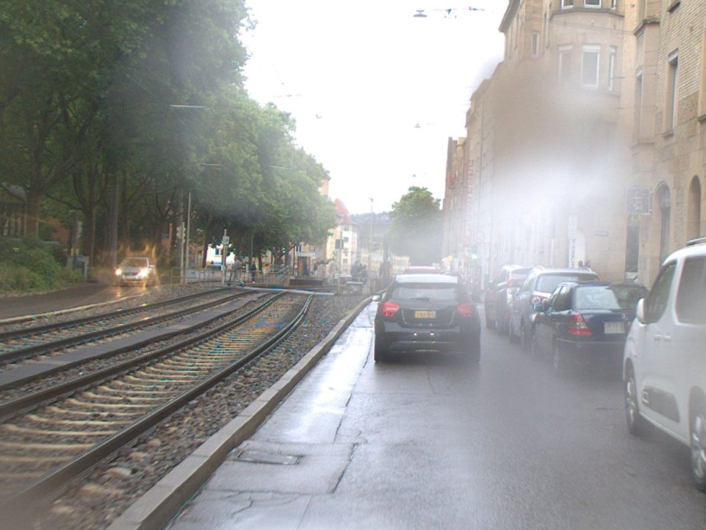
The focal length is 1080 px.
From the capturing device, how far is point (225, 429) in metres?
9.30

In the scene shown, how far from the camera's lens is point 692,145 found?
85.1ft

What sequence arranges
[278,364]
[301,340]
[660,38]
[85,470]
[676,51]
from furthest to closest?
[660,38] > [676,51] > [301,340] > [278,364] > [85,470]

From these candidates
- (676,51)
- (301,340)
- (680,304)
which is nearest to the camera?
(680,304)

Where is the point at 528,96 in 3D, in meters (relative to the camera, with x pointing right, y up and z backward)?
(9.77, 8.94, -59.44)

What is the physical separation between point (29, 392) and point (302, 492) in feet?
20.0

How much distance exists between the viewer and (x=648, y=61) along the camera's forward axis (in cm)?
3029

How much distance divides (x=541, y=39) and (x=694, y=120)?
34468 mm

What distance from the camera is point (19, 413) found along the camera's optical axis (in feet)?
35.6

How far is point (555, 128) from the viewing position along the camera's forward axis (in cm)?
4732

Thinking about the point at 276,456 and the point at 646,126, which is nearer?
the point at 276,456

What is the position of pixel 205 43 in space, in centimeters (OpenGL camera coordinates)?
(-567, 820, -4259)

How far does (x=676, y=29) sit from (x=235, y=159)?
47.9 m

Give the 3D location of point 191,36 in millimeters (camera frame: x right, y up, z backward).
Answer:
(-6634, 9007, -45456)

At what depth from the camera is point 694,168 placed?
2573 centimetres

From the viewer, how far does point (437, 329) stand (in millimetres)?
17053

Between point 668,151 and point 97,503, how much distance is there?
2408 centimetres

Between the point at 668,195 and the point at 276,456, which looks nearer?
the point at 276,456

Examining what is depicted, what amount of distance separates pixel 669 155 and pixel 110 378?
18.8 metres

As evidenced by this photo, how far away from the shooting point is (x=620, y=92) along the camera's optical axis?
4683 centimetres

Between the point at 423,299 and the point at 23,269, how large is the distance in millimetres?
33664

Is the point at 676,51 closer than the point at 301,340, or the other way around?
the point at 301,340

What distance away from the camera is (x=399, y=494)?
289 inches
